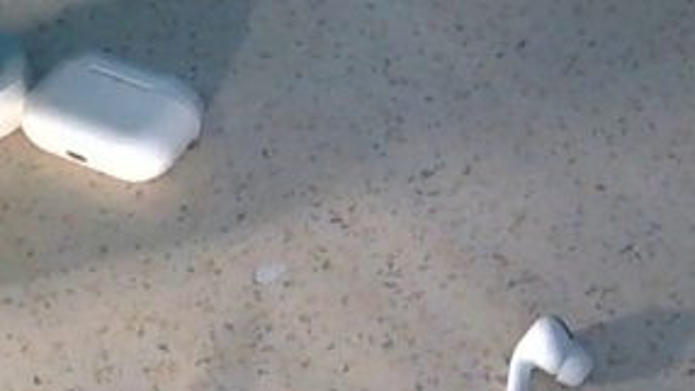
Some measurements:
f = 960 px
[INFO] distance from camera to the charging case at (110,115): 327 mm
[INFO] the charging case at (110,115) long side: 59 mm
